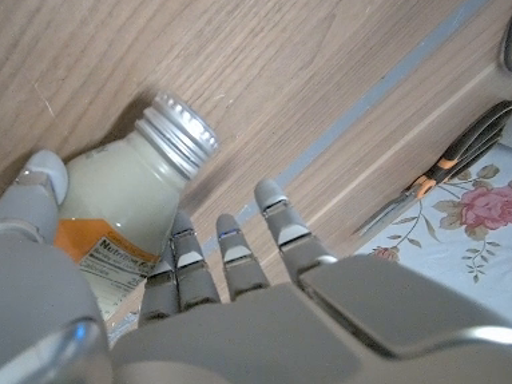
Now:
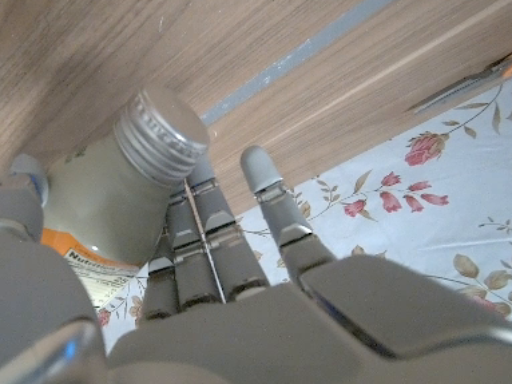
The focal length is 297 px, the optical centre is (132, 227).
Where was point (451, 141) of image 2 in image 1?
[402, 252]
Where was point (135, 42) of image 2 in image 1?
hidden
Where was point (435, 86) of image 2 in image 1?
[366, 212]
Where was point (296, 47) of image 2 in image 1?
[236, 211]
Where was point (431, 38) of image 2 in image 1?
[345, 183]
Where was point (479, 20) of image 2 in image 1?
[376, 166]
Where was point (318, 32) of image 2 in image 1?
[251, 198]
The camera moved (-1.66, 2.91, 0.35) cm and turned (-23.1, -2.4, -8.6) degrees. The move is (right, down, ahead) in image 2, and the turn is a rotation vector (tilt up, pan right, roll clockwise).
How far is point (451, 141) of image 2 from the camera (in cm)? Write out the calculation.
In image 1: (402, 252)
Lens distortion: small, but non-square pixels can throw off triangulation
Depth by eye ≈ 37.5 cm
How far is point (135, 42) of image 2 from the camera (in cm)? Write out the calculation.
In image 1: hidden, so can't triangulate
Depth by eye ≈ 19.2 cm
